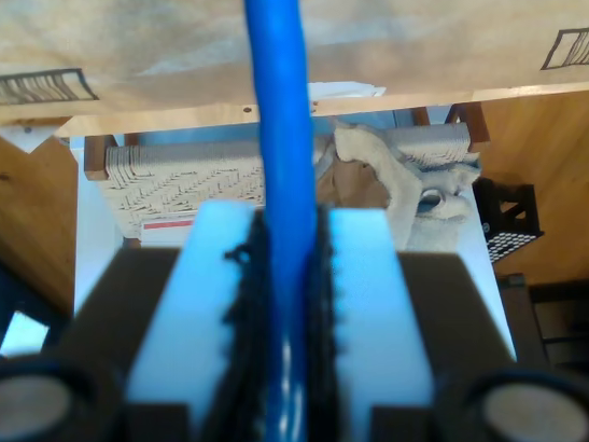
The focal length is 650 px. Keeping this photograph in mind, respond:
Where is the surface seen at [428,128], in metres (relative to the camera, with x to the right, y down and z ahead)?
(0.294, -0.203, 1.442)

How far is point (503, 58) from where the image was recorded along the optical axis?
0.38 metres

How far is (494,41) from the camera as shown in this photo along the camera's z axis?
366 millimetres

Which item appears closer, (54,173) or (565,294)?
(54,173)

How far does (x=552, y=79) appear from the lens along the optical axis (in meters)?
0.41

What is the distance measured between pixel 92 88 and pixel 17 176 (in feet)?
6.36

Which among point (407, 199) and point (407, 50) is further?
point (407, 199)

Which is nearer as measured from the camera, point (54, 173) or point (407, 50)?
point (407, 50)

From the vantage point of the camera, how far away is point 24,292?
110.72 inches

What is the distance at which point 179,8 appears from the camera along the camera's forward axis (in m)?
0.33

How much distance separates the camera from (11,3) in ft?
1.02

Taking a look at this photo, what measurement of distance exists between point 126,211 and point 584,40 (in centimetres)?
129.0

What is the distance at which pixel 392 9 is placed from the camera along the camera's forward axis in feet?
1.10

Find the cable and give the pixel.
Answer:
(280, 96)

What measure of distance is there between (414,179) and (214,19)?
3.661 feet

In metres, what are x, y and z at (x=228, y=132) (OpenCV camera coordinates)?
(-0.143, -0.193, 1.429)

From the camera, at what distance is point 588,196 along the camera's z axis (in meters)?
2.55

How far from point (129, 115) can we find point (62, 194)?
1.83 m
